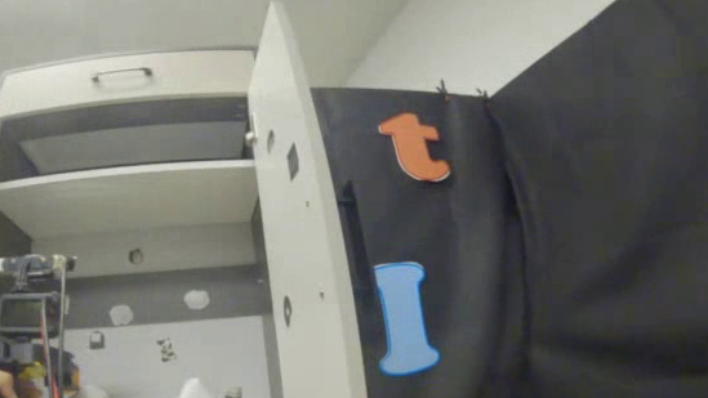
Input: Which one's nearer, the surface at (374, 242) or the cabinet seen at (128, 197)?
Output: cabinet seen at (128, 197)
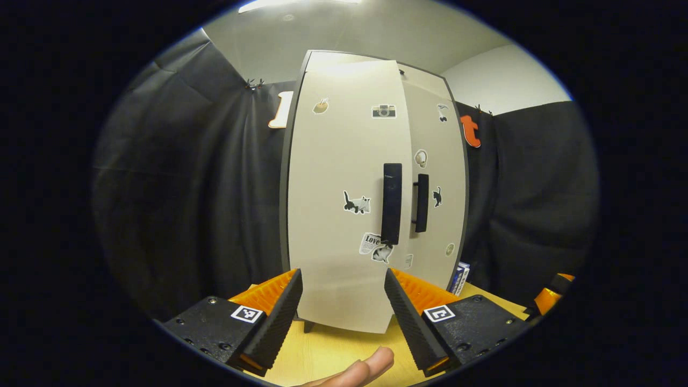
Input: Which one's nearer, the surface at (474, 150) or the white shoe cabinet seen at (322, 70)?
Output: white shoe cabinet seen at (322, 70)
